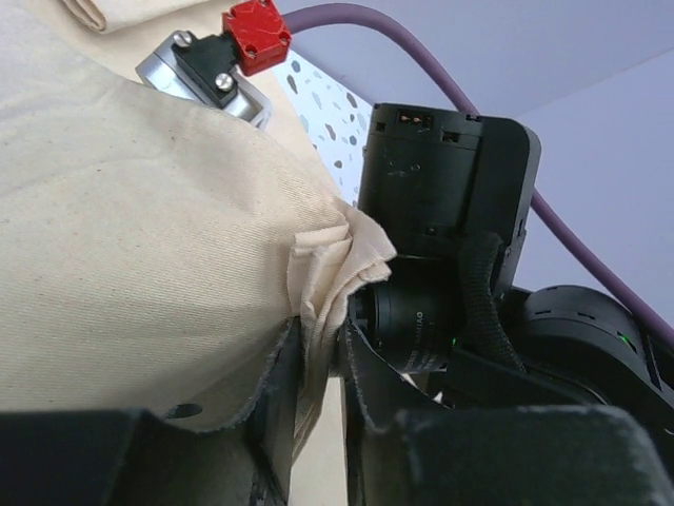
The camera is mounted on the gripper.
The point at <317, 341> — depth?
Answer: Close to 13.5cm.
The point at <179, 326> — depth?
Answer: Close to 12.6cm.
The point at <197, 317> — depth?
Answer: Close to 12.8cm.
